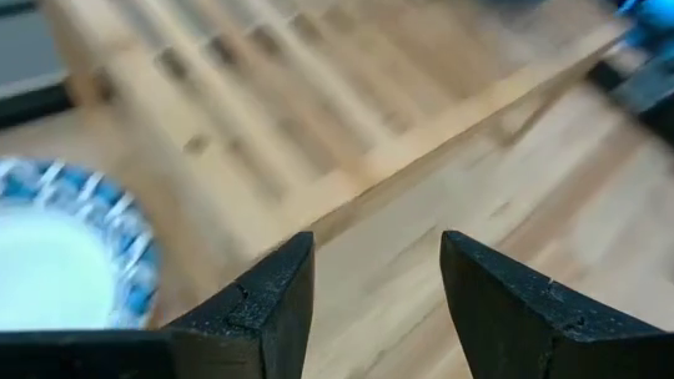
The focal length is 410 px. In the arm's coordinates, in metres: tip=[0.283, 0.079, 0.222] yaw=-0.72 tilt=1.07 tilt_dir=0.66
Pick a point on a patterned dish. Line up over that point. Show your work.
Patterned dish: pixel (48, 256)
Spot straight below the gripper: below the picture
Error right in the picture ≈ -0.154 m
Error up in the picture ≈ 0.080 m
Picture right, in the arm's axes = (cos(yaw), sin(yaw)) = (cos(-0.72), sin(-0.72)) = (0.752, -0.659)
Picture up, in the arm's axes = (-sin(yaw), cos(yaw)) = (0.659, 0.752)
Move = error right × picture right + error up × picture up = -0.154 × (0.752, -0.659) + 0.080 × (0.659, 0.752) = (-0.063, 0.162) m
Target = tip + move = (0.283, 0.079) + (-0.063, 0.162) = (0.220, 0.241) m
Distance to move = √((-0.063)² + 0.162²) = 0.174 m
Lined up to begin with (within 0.02 m)? 0.174 ≥ 0.02, so no
